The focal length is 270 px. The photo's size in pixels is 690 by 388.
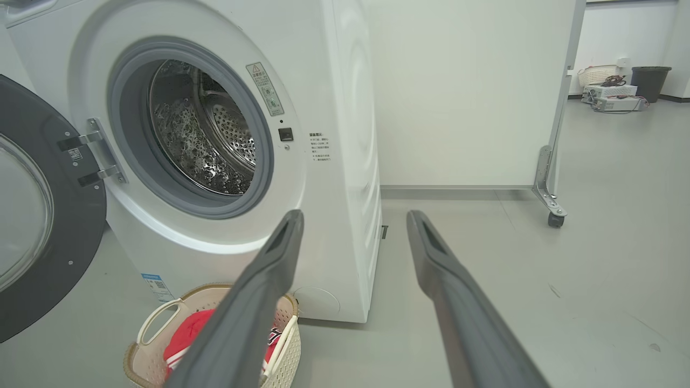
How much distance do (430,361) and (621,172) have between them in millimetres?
1337

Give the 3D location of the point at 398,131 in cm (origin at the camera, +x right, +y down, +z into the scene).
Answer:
(20.5, -32.0, 99.3)

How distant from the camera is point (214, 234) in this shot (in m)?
0.579

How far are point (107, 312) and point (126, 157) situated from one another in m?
0.575

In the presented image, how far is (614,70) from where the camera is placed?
2.254 m

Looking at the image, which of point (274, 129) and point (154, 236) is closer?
point (274, 129)

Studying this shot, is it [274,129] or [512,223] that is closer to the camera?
[274,129]

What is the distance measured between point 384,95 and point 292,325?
0.821 meters

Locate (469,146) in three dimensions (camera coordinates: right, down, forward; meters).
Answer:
(0.463, -0.256, 0.964)

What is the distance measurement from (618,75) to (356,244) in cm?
328.1

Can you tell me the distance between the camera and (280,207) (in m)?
0.510

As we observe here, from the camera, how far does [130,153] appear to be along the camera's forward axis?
1.715 feet

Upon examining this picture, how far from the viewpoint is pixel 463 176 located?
1.020 meters

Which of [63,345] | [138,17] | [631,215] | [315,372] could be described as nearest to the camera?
[138,17]

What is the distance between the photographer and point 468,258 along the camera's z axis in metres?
0.801

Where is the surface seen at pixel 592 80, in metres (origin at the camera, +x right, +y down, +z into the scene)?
(2.343, -1.280, 2.341)

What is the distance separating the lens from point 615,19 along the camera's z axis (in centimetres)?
214.1

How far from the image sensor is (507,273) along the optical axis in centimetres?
72.4

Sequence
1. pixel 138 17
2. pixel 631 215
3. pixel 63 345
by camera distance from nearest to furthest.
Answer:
pixel 138 17
pixel 63 345
pixel 631 215

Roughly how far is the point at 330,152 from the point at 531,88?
2.702 ft

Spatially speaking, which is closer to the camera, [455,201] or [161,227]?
[161,227]

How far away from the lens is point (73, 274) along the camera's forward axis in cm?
48.7

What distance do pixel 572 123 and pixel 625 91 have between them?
75.6cm
